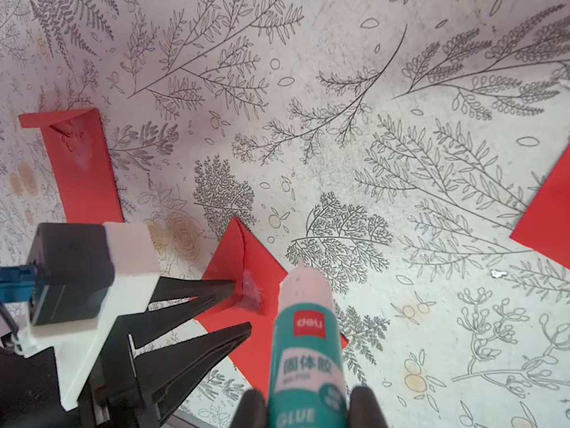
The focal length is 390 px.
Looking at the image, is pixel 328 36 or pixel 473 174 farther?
pixel 328 36

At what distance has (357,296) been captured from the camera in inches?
9.25

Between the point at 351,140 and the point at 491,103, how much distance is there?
0.070 meters

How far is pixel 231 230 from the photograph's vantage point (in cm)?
28.4

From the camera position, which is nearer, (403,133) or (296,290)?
(296,290)

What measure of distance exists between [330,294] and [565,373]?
0.142m

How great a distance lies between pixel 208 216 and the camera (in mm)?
295

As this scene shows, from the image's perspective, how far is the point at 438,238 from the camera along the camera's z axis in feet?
0.634

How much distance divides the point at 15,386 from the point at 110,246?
99 millimetres

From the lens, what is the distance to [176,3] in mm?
248

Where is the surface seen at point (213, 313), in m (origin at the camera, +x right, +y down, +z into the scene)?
(-0.057, 0.074, 0.322)

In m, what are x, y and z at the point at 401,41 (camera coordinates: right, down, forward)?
(0.054, -0.075, 0.173)

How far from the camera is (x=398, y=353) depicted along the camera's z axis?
23.0cm

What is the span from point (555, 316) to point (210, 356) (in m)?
0.198

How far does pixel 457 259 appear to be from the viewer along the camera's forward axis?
191mm

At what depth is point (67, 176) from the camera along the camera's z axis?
40.3 cm

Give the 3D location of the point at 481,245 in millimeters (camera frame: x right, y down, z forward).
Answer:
(94, 14, 182)

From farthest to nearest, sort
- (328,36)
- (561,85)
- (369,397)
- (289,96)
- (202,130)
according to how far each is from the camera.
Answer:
(202,130)
(289,96)
(328,36)
(561,85)
(369,397)

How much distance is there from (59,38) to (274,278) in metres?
0.272

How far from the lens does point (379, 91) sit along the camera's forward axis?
0.187 meters

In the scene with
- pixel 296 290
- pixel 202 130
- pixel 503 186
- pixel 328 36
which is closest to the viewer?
pixel 296 290

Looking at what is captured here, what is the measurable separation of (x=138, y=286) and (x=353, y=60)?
0.470ft
